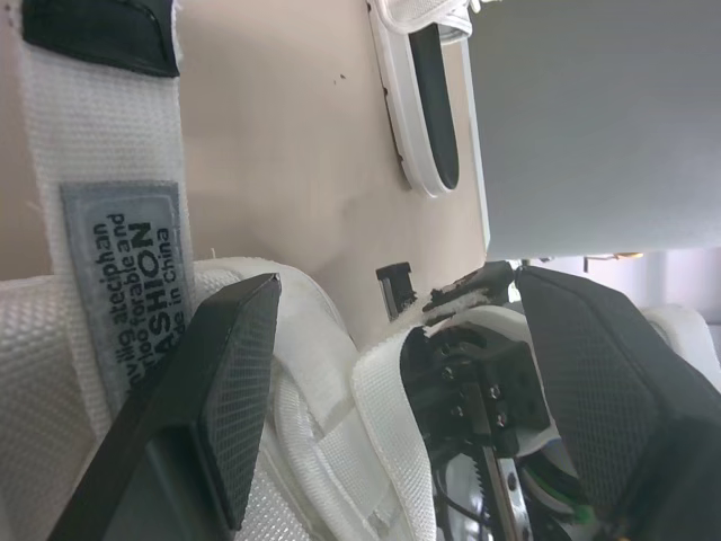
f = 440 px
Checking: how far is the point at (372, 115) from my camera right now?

249 mm

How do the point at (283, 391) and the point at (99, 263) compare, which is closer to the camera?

the point at (99, 263)

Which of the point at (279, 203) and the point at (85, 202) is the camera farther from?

the point at (279, 203)

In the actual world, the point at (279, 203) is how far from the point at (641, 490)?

131 mm

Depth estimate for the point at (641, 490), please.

62 mm

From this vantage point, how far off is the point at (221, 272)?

102 mm

